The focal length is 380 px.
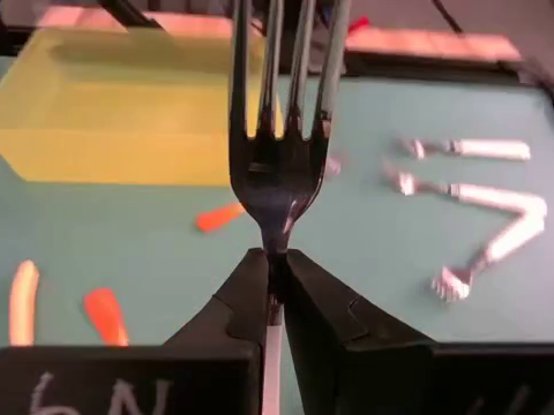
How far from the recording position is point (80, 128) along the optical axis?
0.374 metres

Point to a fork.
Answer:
[277, 173]

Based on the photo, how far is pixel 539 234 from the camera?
372 mm

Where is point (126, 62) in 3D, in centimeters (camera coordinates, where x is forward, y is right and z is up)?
(43.0, -17.9, 17.2)

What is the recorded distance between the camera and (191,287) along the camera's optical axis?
0.286 m

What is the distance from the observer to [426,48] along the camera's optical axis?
58.1 cm

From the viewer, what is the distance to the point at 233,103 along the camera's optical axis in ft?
0.331

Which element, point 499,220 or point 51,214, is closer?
point 51,214

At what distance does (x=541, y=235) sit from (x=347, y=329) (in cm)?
38.7

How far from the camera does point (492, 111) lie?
19.62 inches

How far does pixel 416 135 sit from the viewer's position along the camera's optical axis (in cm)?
44.7

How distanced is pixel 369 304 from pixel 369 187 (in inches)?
12.62

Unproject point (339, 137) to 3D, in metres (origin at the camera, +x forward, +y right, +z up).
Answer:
(0.428, 0.070, 0.078)

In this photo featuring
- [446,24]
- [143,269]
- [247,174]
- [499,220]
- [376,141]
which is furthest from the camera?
[446,24]

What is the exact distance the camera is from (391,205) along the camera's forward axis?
1.219 feet

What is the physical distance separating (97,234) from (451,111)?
43.7 centimetres

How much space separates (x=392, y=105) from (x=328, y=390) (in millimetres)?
462
